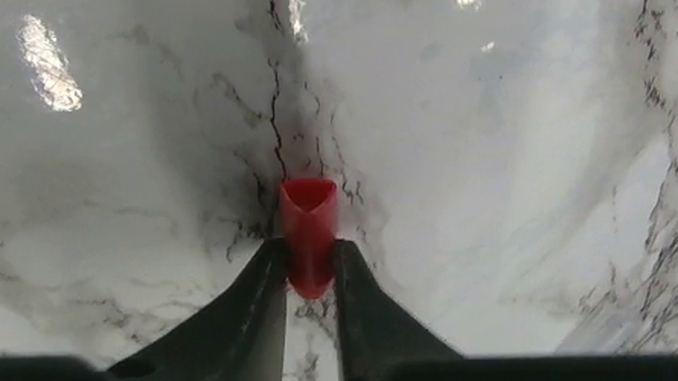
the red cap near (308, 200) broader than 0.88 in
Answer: No
